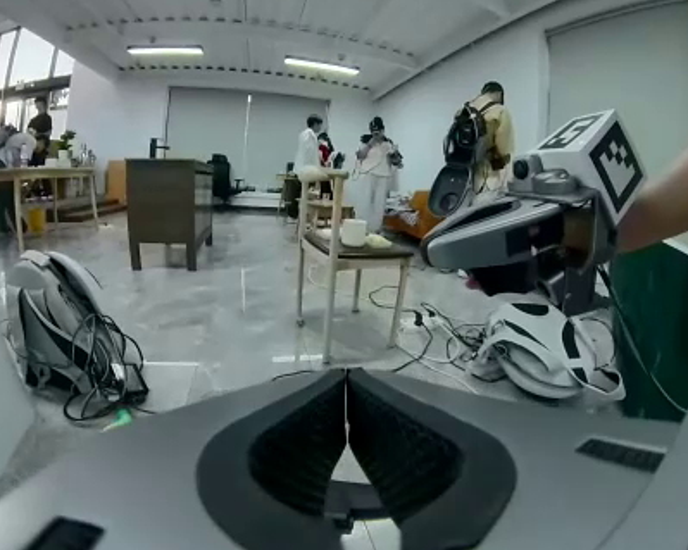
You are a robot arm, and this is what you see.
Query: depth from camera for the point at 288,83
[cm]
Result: About 410.8 cm.
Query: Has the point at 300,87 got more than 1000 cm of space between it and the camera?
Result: nope
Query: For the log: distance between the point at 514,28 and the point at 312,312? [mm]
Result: The distance is about 3576 mm.
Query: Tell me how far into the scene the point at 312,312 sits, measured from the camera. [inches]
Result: Close to 52.6 in.
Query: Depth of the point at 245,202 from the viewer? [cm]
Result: Looks like 496.6 cm.
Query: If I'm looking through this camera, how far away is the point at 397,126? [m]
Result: Maybe 4.273 m.
